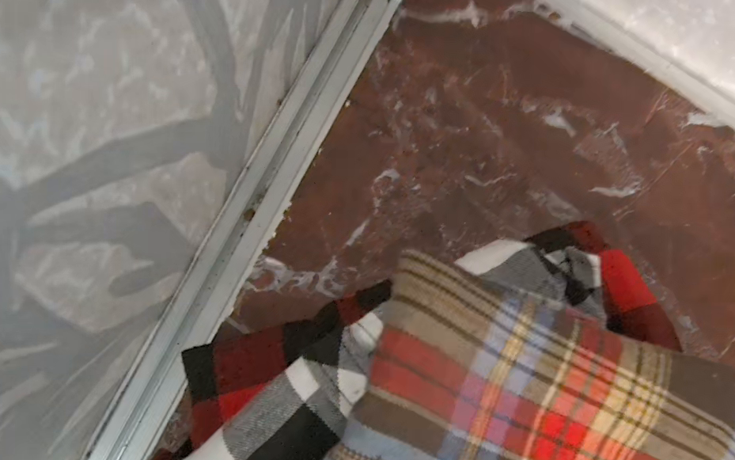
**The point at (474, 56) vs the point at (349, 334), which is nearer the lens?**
point at (349, 334)

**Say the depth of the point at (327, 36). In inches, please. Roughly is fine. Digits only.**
17

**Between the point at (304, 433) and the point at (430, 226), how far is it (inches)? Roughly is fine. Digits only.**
6

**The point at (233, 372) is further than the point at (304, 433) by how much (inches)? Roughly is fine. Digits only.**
3

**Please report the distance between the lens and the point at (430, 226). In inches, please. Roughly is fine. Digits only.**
14

